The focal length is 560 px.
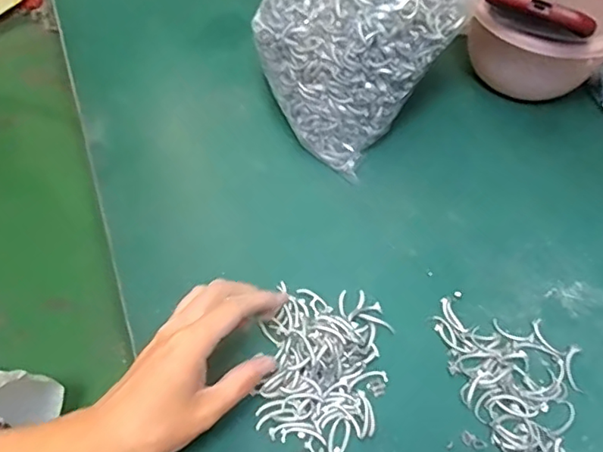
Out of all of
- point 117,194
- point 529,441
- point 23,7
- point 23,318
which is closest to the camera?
point 529,441

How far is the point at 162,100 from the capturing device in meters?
0.524

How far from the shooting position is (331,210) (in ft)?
1.554

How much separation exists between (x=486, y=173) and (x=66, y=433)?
38.3cm

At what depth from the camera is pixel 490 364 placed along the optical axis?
15.34 inches

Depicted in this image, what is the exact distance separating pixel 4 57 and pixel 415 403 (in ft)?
5.477

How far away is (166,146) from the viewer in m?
0.502

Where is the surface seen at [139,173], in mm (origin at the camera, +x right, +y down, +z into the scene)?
(-142, -46, 489)

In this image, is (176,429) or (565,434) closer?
(176,429)

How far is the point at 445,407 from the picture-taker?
377 millimetres

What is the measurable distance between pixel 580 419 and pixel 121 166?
0.409 metres

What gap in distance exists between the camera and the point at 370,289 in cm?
42.6

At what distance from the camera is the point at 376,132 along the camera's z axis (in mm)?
478

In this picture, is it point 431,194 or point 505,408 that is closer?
point 505,408

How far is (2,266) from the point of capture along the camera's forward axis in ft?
4.105

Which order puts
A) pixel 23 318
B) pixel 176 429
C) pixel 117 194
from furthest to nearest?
pixel 23 318 → pixel 117 194 → pixel 176 429

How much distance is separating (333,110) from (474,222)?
0.148 metres

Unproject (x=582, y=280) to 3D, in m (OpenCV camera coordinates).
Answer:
(0.217, 0.042, 0.434)

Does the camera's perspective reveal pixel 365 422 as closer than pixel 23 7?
Yes

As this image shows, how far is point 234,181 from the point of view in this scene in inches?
19.14

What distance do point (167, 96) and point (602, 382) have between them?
16.92 inches

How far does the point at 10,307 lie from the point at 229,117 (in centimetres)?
95.3

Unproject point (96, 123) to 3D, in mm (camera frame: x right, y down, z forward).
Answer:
(-188, -93, 512)
